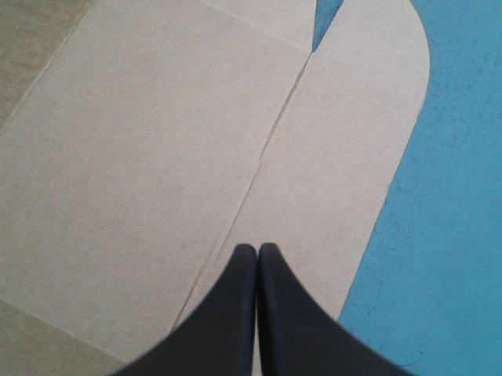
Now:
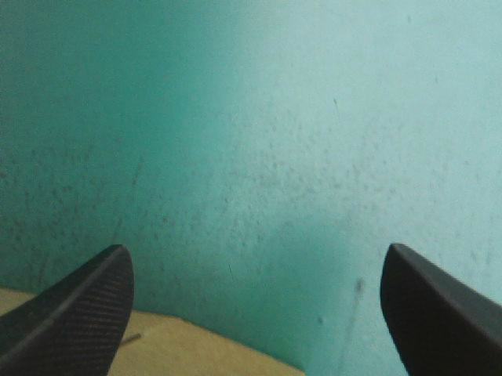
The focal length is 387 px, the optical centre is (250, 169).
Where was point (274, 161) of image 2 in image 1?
out of view
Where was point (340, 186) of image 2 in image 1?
out of view
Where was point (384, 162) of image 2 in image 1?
out of view
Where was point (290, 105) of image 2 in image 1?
out of view
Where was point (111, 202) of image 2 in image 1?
out of view
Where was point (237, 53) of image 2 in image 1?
out of view
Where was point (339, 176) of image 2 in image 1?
out of view
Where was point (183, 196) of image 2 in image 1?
out of view
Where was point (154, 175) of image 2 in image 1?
out of view
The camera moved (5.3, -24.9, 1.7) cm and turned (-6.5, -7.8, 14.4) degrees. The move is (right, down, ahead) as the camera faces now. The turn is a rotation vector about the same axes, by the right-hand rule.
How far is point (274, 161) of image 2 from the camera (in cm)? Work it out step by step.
In image 1: out of view, so can't triangulate
Depth ≈ 30.7 cm
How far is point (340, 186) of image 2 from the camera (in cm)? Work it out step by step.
In image 1: out of view, so can't triangulate
Depth ≈ 29.7 cm
